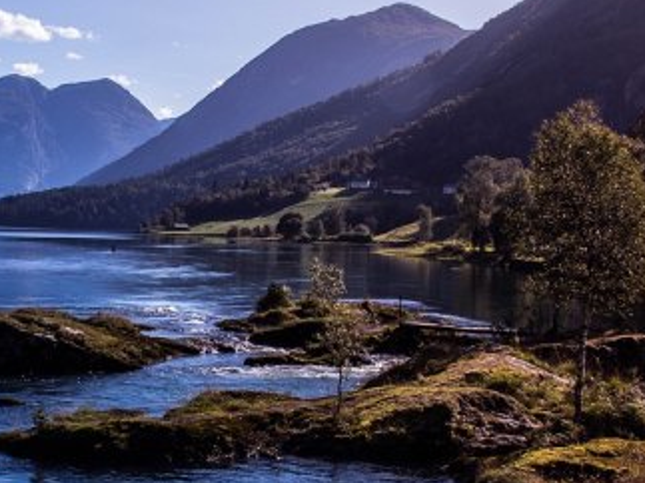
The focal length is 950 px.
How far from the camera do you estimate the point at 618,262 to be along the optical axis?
4145 cm

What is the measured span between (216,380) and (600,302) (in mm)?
19652

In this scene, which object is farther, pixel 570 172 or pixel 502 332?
pixel 502 332

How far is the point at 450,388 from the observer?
4013 cm

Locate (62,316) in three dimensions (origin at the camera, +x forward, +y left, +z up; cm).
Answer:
(5767, 1621, -474)

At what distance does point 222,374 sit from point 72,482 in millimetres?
22996

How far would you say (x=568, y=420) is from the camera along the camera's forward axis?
39.2 metres

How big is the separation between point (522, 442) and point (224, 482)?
38.7 feet

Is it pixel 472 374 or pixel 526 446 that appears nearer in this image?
pixel 526 446

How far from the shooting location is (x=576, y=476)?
3199 cm

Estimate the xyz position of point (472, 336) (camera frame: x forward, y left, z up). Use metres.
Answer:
(67.15, -9.75, -6.42)

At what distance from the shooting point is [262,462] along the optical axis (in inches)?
1358

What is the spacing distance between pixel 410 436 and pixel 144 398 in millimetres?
14083

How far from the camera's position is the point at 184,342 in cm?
6299

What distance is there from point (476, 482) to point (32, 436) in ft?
50.5

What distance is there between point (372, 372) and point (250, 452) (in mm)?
20638

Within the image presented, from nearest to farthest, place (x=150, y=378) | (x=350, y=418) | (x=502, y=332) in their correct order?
(x=350, y=418) → (x=150, y=378) → (x=502, y=332)

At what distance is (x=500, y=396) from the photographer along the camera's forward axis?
3970cm

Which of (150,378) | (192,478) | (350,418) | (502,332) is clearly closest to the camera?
(192,478)

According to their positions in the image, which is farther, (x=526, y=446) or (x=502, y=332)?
(x=502, y=332)

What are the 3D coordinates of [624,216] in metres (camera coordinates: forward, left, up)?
(41.19, -11.81, 1.00)

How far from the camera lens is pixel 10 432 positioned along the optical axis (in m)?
34.2

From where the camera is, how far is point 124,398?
4427 cm
